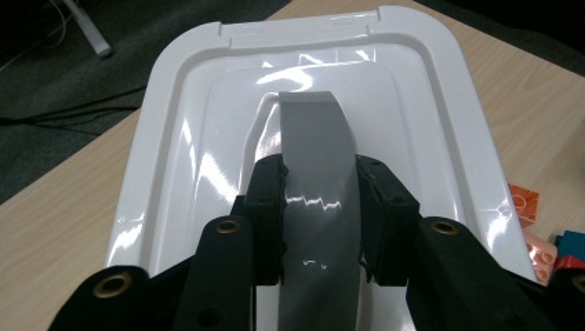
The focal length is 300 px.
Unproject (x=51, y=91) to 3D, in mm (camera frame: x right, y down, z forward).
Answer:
(-1104, -337, 1366)

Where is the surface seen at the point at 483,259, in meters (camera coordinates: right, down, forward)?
(0.039, 0.019, 0.060)

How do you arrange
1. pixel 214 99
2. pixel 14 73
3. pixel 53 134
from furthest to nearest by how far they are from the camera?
pixel 14 73
pixel 53 134
pixel 214 99

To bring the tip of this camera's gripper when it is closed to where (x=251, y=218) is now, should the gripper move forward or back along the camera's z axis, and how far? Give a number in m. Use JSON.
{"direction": "back", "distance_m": 0.036}

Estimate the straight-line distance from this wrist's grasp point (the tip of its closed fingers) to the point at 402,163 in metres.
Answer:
0.060

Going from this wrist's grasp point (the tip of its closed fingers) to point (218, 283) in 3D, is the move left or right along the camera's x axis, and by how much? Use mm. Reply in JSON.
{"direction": "left", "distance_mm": 24}

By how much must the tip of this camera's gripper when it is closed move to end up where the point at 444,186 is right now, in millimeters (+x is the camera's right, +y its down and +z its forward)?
(61, 4, 26)

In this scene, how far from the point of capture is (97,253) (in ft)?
1.038

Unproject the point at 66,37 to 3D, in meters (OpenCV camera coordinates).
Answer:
(-1.167, -0.661, 1.542)

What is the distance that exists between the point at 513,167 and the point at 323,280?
318 mm

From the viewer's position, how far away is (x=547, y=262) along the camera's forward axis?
0.246m

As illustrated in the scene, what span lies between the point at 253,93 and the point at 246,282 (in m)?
0.137

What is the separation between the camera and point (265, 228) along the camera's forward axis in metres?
0.077

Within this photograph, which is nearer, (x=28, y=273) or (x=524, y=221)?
(x=524, y=221)

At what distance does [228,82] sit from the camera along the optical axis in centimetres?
17.8

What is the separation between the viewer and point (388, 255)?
78 millimetres

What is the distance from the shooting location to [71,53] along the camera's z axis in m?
1.482

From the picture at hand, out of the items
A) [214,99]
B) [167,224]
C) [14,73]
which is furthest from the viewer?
[14,73]

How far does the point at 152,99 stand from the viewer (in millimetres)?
174

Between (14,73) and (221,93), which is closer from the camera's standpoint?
(221,93)

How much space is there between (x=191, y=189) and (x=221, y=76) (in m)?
0.071

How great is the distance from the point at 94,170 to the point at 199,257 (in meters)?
0.381

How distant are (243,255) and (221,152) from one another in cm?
11.0

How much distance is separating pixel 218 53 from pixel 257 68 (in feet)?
0.085

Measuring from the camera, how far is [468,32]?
407 mm

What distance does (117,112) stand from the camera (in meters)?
1.262

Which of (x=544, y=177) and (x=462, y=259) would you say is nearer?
(x=462, y=259)
